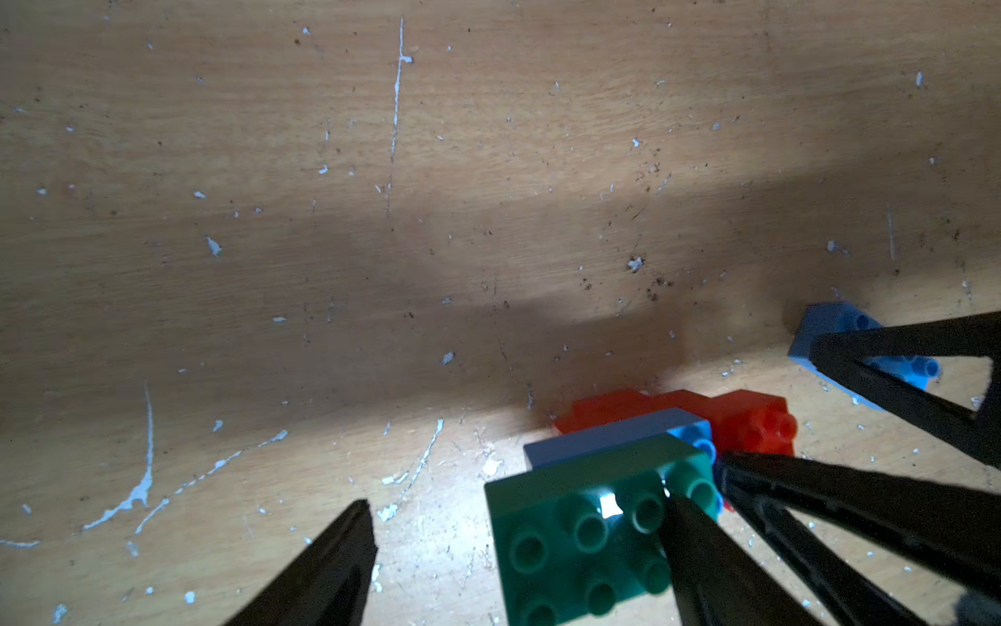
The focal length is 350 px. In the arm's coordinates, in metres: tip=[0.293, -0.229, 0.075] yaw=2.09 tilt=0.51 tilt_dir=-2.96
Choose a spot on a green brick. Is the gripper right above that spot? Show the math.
Green brick: pixel (575, 562)
Going straight down, the gripper lands at: (510, 514)
Error right in the image ≈ 0.012 m
Error up in the image ≈ -0.002 m
Image right, in the arm's axes = (cos(yaw), sin(yaw)) = (cos(2.09), sin(2.09)) = (-0.496, 0.868)
Image up, in the arm's axes = (-sin(yaw), cos(yaw)) = (-0.868, -0.496)
Move = error right * image right + error up * image up = 0.012 * (-0.496, 0.868) + (-0.002) * (-0.868, -0.496) = (-0.004, 0.011) m
Goal = tip + move = (0.293, -0.229) + (-0.004, 0.011) = (0.289, -0.218) m
Distance to move = sqrt((-0.004)^2 + 0.011^2) = 0.012 m
Lined up (within 0.02 m)? 0.012 < 0.02, so yes
